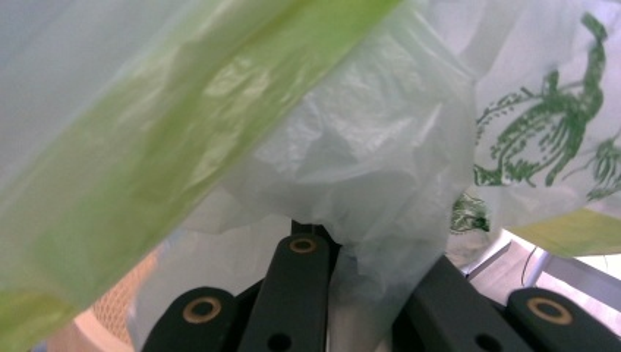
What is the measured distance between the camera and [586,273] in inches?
61.97

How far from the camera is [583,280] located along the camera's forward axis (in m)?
1.584

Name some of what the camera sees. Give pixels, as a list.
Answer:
- dark green printed drawing (542, 140)
